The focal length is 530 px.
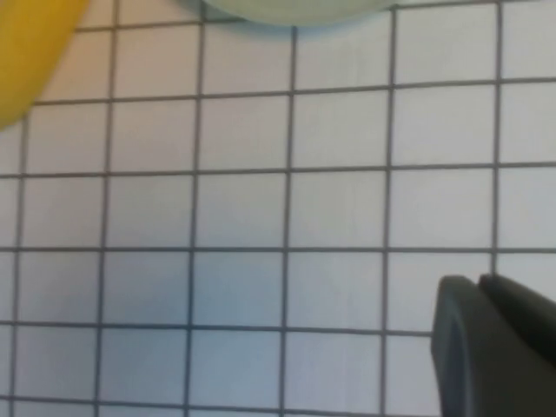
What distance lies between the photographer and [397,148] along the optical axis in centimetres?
26.3

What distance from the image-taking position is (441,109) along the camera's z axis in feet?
0.85

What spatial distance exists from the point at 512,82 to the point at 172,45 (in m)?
0.17

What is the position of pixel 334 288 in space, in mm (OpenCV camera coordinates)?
(29, 35, 265)

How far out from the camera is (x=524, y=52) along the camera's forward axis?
0.25 meters

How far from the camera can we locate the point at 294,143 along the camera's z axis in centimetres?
27.2

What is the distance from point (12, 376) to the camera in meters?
0.29

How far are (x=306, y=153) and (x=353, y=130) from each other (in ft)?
0.09

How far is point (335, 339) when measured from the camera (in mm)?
264

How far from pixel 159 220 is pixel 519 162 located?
0.599ft

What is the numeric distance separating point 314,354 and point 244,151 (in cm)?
11.1

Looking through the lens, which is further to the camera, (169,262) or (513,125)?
(169,262)

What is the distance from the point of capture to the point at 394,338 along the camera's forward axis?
259 mm

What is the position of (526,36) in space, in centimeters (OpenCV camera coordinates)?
(12.0, -8.8, 25.5)

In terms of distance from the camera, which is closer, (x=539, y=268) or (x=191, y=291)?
(x=539, y=268)

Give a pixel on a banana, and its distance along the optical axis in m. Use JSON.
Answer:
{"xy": [30, 52], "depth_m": 0.263}

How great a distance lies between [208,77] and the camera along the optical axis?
28.4 centimetres
